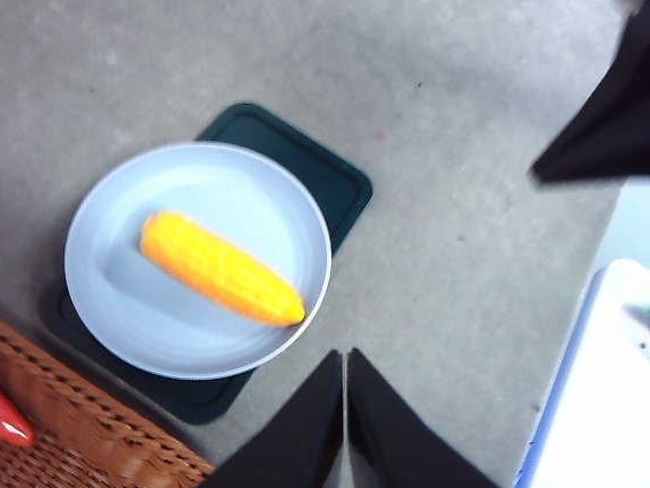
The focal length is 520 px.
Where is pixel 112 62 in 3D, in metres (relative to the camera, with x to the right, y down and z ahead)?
(-0.204, -0.175, 0.512)

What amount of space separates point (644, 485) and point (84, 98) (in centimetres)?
60.0

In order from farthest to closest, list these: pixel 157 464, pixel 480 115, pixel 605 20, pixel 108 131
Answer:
pixel 605 20 → pixel 480 115 → pixel 108 131 → pixel 157 464

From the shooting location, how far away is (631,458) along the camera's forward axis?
0.443m

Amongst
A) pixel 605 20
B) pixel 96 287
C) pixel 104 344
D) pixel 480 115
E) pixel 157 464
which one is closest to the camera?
pixel 157 464

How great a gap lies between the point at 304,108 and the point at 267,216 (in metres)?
0.132

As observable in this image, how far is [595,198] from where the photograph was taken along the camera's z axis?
554 millimetres

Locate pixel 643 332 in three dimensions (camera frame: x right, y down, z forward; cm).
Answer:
(30.8, 8.5, 49.8)

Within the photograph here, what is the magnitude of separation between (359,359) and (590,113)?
17.1 centimetres

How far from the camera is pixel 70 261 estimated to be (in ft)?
1.312

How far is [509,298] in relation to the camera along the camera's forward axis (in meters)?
0.486

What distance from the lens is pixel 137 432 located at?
33.0cm

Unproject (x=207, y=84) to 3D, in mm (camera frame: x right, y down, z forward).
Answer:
(-116, -158, 522)

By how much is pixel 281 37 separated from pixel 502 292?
351mm

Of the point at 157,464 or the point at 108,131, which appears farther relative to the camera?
the point at 108,131

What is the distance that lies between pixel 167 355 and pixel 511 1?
58.8 cm

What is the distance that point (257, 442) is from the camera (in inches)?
3.24

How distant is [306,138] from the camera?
51.1 centimetres

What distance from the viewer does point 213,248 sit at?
0.401m

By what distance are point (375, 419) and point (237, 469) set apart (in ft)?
0.080

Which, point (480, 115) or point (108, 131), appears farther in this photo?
point (480, 115)

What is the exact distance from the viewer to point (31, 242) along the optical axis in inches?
16.94

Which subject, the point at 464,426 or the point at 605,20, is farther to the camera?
the point at 605,20
